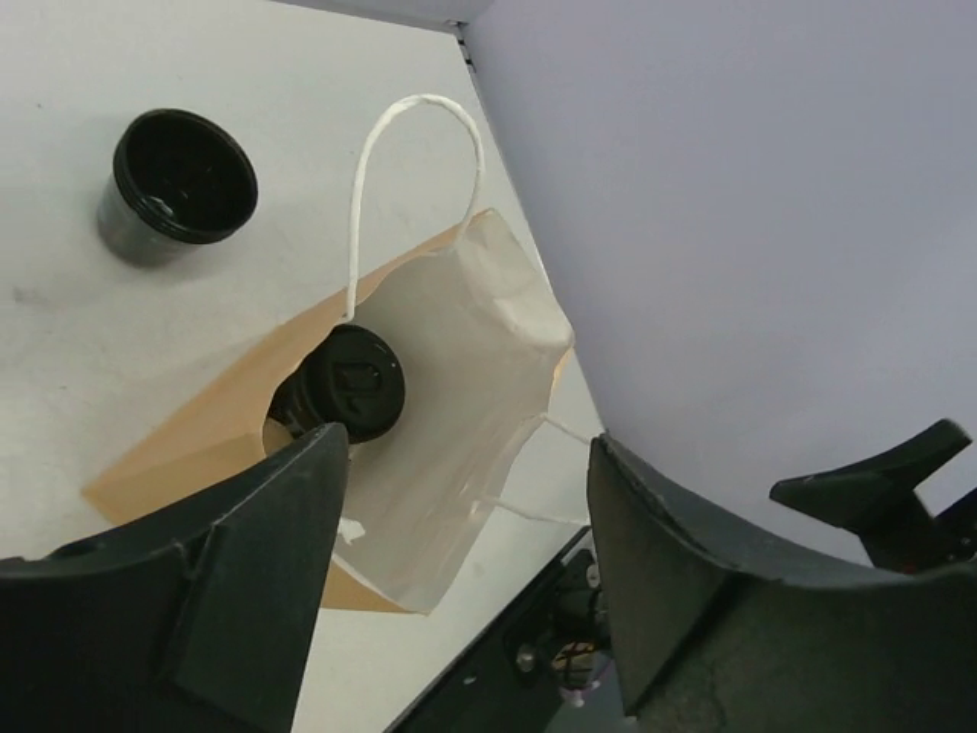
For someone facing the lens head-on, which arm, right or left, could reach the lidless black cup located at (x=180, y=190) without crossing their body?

Right

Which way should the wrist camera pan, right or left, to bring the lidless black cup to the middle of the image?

Left

